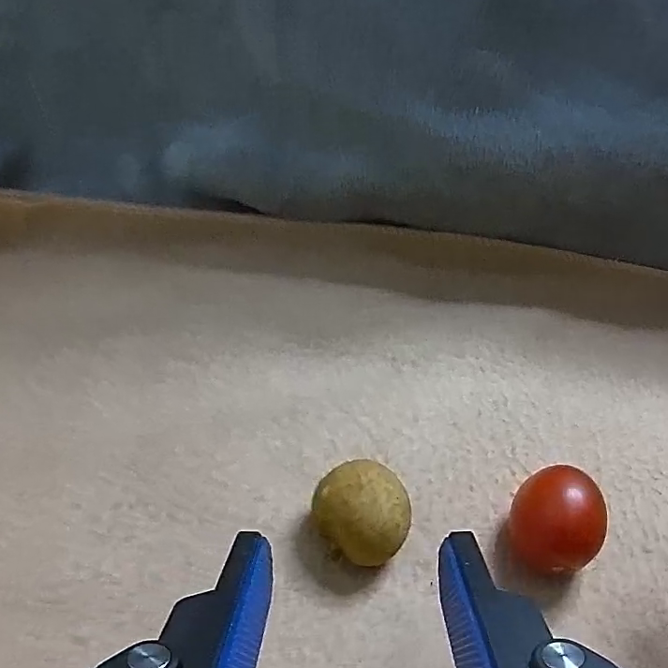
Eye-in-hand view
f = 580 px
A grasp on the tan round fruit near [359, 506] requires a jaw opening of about 2.8 cm.
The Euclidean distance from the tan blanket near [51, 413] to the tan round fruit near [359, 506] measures 10.5 cm.
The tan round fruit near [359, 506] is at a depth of 14.9 cm.
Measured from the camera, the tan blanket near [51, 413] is 17.0 cm away.
